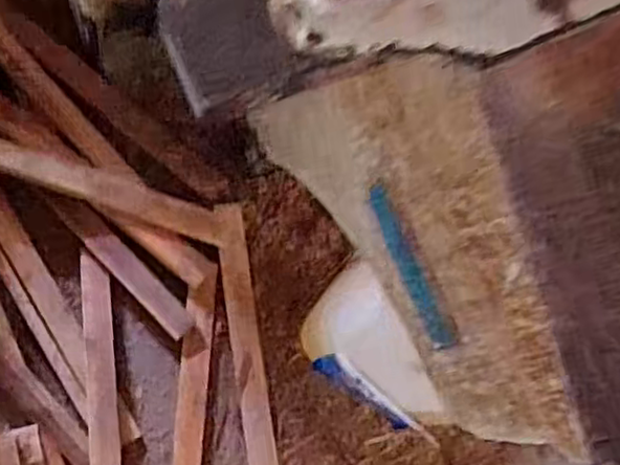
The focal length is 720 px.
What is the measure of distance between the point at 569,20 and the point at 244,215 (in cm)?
82.2

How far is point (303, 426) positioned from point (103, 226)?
43.6 cm

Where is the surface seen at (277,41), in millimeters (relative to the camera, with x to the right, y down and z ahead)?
(-17, -80, 316)

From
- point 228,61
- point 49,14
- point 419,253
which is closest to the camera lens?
point 228,61

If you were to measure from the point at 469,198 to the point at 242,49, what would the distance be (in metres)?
0.260

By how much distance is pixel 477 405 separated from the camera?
25.39 inches

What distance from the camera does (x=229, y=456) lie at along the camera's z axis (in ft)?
3.478

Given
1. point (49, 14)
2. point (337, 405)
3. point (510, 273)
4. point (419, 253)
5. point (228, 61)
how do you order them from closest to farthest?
point (228, 61)
point (510, 273)
point (419, 253)
point (337, 405)
point (49, 14)

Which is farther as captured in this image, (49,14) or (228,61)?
(49,14)

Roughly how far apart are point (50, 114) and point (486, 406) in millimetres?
786

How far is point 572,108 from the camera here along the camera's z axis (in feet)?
1.338

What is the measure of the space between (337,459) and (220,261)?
1.156 feet

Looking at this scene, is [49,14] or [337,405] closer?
[337,405]

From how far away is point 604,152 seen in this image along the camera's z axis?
15.65 inches

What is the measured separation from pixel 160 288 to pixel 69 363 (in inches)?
7.14

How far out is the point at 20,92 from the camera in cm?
108.8

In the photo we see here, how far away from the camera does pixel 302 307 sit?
1.140 m

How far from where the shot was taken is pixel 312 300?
45.31 inches

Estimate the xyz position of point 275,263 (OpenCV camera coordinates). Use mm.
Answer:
(-59, 50, 1138)

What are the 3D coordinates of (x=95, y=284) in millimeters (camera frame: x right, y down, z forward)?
(-328, 78, 1053)

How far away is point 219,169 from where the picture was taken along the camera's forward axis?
1.140 meters

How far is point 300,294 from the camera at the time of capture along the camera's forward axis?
1.146 meters
